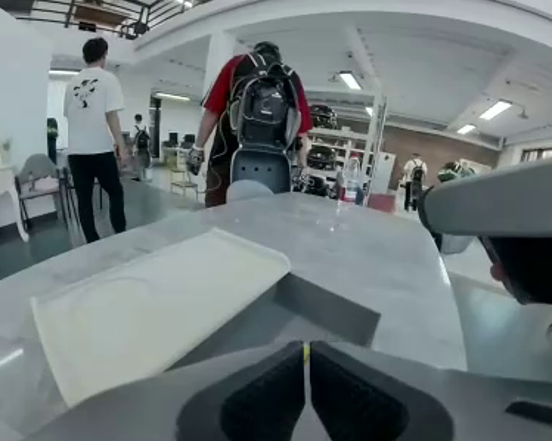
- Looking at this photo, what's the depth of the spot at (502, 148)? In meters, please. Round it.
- 3.6 meters
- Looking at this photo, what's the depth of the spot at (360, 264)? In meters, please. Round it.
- 0.4 meters
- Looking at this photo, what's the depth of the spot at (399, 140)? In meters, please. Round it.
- 4.6 meters
